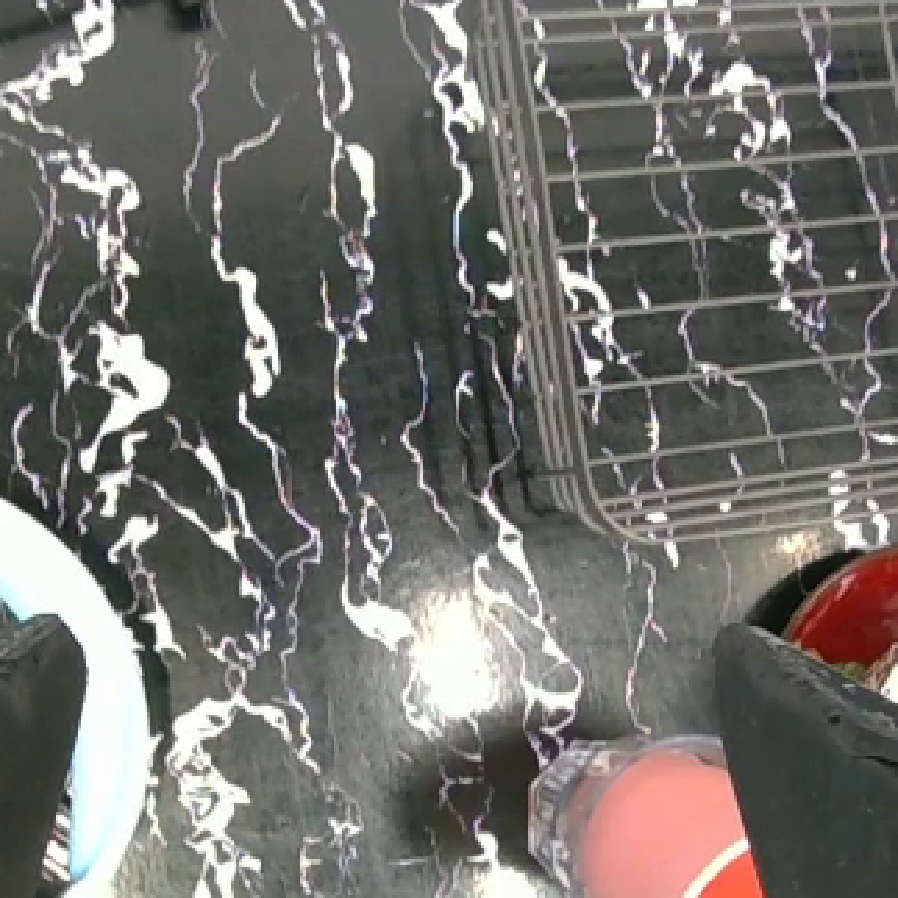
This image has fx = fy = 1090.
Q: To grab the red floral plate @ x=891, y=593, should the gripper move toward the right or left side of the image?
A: Right.
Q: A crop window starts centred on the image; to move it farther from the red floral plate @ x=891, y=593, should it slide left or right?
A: Left.
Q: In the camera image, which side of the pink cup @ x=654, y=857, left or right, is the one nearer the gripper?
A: Left.
